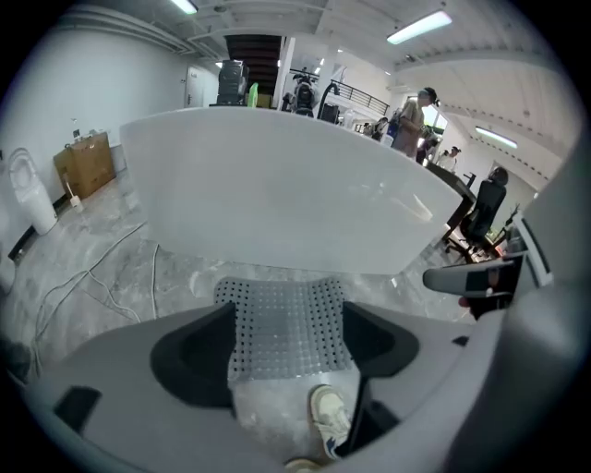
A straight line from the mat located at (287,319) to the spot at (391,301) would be 54.4 cm long.
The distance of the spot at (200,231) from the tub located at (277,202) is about 32.6 cm.
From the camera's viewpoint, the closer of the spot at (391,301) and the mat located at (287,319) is the mat located at (287,319).
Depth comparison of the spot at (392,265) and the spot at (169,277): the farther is the spot at (392,265).
